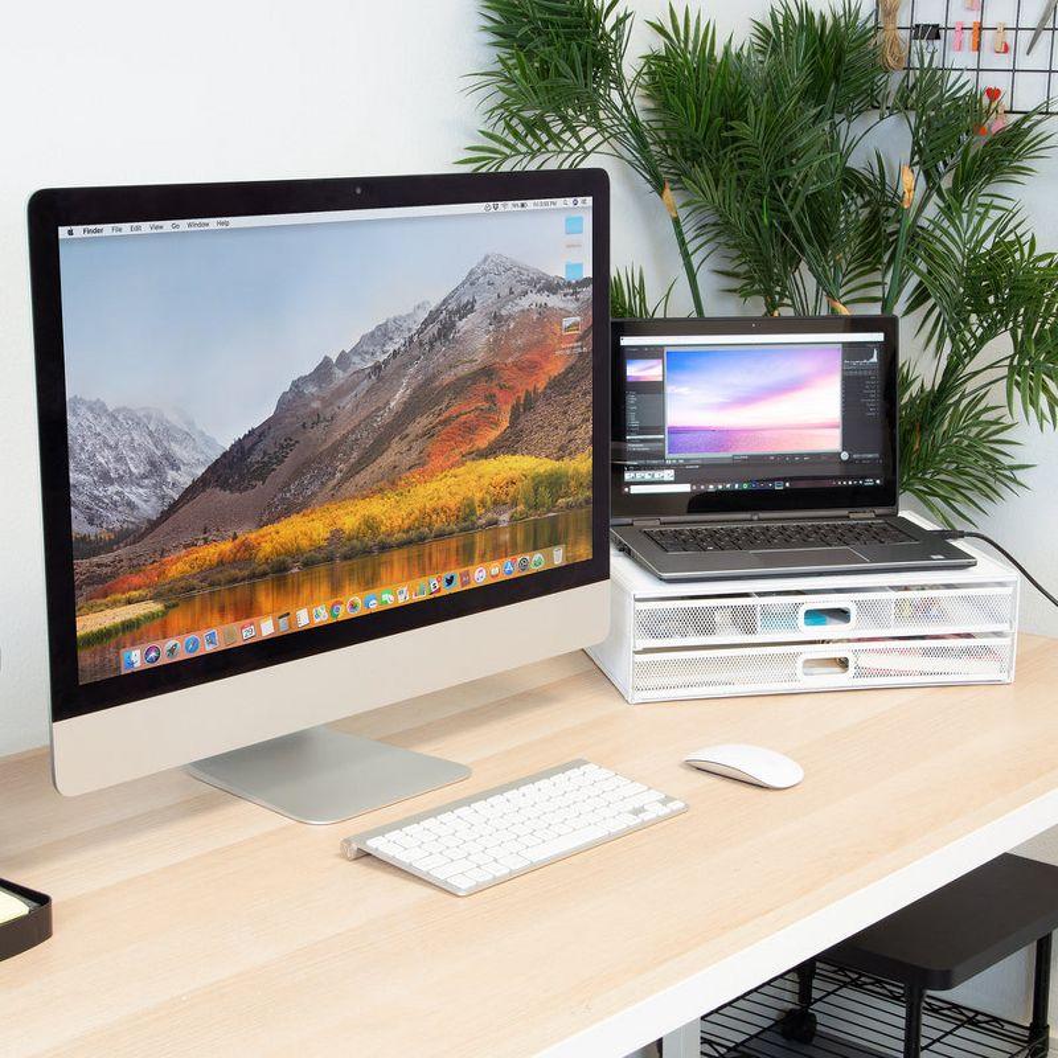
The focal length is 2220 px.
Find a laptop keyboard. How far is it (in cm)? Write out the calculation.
Pixel: (778, 537)
Edges: (651, 537), (910, 534)
Size in pixels = sqrt((910 - 651)^2 + (537 - 534)^2) = 259 px
Actual size: about 25.0 cm
Depth = focal length * actual size / size in pixels = 2220 * 25.0 / 259 = 214.3 cm
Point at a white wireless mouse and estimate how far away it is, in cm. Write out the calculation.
Pixel: (749, 765)
Edges: (689, 755), (803, 775)
Size in pixels = sqrt((803 - 689)^2 + (775 - 755)^2) = 116 px
Actual size: about 9.5 cm
Depth = focal length * actual size / size in pixels = 2220 * 9.5 / 116 = 181.8 cm
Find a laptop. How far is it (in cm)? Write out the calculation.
Pixel: (762, 448)
Edges: (614, 404), (974, 560)
Size in pixels = sqrt((974 - 614)^2 + (560 - 404)^2) = 392 px
Actual size: about 38.5 cm
Depth = focal length * actual size / size in pixels = 2220 * 38.5 / 392 = 218.0 cm
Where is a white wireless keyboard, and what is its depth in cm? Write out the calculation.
Pixel: (516, 827)
Edges: (352, 858), (680, 800)
Size in pixels = sqrt((680 - 352)^2 + (858 - 800)^2) = 333 px
Actual size: about 25.8 cm
Depth = focal length * actual size / size in pixels = 2220 * 25.8 / 333 = 172.0 cm
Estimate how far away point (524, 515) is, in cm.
191.0
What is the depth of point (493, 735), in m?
1.934
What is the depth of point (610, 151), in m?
2.427
